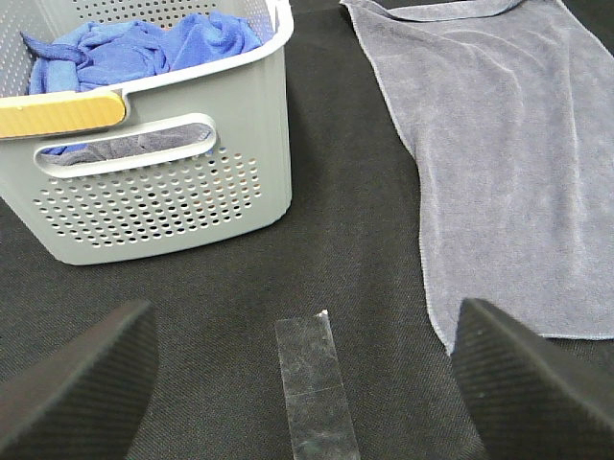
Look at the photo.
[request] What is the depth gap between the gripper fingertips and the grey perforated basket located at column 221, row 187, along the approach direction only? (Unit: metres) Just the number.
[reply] 0.27
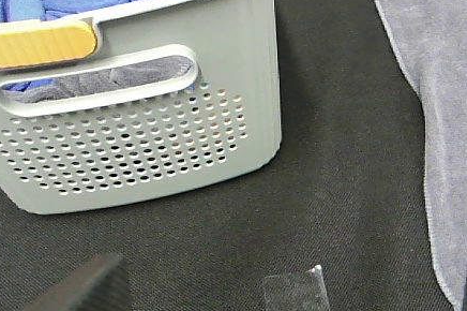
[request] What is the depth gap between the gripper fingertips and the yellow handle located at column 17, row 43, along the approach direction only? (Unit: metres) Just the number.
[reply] 0.19
